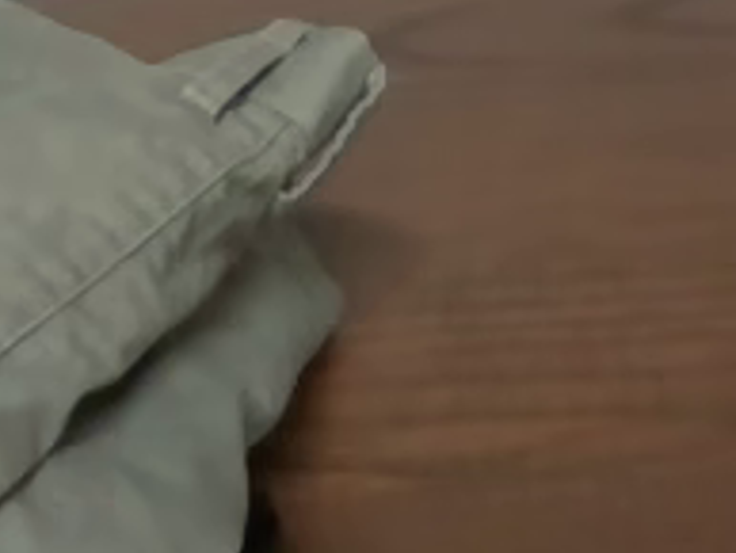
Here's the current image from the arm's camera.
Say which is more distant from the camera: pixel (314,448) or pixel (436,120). Depth comparison of pixel (314,448) and pixel (436,120): the farther is pixel (436,120).
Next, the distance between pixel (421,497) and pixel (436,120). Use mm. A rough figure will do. The direct distance between pixel (421,497) and pixel (436,120) works out to 194 millimetres.
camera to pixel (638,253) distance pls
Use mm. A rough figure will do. Pixel (638,253) has a depth from the camera of 403 millimetres.
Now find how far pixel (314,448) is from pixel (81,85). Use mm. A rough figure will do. Pixel (81,85) and pixel (314,448) are 122 millimetres apart.
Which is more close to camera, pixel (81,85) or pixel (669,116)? Looking at pixel (81,85) and pixel (669,116), what sits nearer the lens is pixel (81,85).
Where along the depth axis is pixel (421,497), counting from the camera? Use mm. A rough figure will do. Pixel (421,497) is at a depth of 328 millimetres.
